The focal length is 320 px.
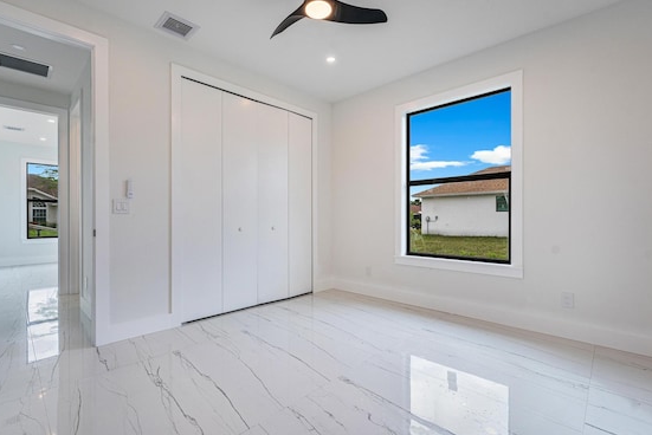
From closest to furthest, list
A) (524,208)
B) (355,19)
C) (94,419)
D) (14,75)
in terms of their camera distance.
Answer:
1. (94,419)
2. (355,19)
3. (524,208)
4. (14,75)

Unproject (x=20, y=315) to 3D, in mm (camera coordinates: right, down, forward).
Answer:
(-3160, 1008, 3264)

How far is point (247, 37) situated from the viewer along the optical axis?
2.84 m

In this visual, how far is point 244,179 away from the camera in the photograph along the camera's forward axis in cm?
345

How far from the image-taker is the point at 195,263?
3048 millimetres

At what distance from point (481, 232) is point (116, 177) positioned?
3445 millimetres

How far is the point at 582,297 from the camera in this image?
253 cm

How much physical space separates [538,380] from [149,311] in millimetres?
2951

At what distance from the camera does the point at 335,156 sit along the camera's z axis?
443 centimetres

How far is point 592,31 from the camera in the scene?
2.48 m

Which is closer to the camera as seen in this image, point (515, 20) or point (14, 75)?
point (515, 20)

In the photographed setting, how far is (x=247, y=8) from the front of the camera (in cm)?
245

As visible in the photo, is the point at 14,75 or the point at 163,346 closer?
the point at 163,346

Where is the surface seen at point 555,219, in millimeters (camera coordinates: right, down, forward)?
(1927, 14, 2653)

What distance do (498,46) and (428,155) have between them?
122cm

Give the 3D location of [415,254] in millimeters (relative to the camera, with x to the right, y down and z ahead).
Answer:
(1057, 437, 3720)

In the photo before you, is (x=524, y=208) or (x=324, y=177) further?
(x=324, y=177)

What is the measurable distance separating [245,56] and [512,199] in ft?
9.63

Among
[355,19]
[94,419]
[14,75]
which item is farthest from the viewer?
[14,75]

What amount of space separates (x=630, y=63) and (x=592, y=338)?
6.90 feet

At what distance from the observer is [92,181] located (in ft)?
8.16

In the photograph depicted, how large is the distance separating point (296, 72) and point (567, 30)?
2.51 meters

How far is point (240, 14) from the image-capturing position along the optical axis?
252 cm
